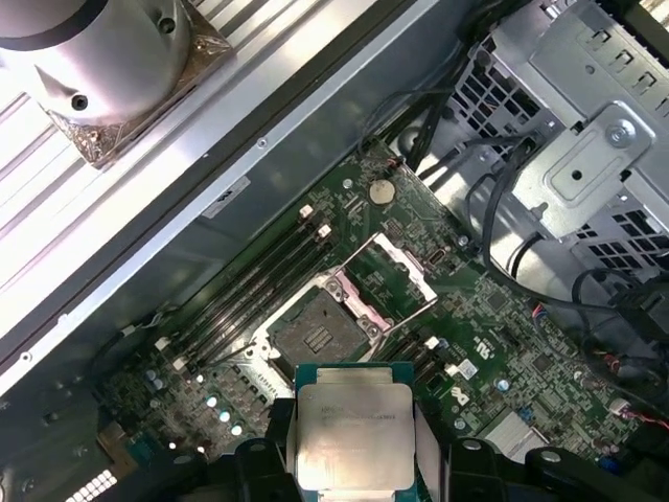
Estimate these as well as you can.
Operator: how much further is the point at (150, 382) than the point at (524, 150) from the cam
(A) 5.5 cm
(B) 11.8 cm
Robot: A
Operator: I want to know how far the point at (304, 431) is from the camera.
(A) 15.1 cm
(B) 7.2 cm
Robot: A
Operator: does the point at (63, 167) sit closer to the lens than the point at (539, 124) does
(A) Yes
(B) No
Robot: B
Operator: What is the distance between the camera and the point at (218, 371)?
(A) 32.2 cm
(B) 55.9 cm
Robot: A
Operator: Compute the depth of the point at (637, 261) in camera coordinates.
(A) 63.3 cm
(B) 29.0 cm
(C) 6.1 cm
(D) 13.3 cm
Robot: B
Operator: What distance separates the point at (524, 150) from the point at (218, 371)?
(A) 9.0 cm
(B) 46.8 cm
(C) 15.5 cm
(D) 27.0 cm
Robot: D
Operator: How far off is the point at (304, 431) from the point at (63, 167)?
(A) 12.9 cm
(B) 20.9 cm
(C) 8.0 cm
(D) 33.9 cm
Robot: D
